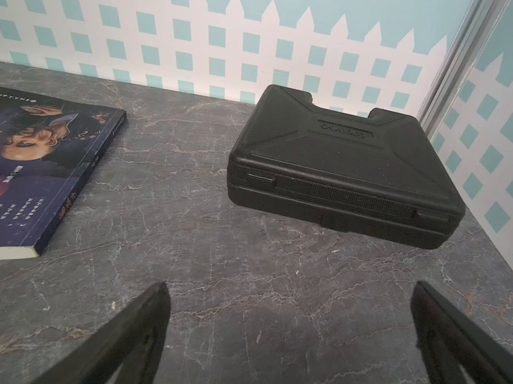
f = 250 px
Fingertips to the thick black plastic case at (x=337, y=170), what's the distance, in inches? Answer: 6.2 in
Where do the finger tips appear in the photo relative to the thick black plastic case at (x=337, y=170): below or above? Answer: below
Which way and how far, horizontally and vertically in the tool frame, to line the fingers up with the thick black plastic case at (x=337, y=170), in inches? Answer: right by 1.7 in, then down by 1.1 in
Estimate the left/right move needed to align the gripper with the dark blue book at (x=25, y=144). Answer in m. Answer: left by 0.282 m
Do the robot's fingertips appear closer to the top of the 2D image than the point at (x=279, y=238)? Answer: no
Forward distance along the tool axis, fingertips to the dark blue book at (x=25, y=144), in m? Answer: 0.175 m
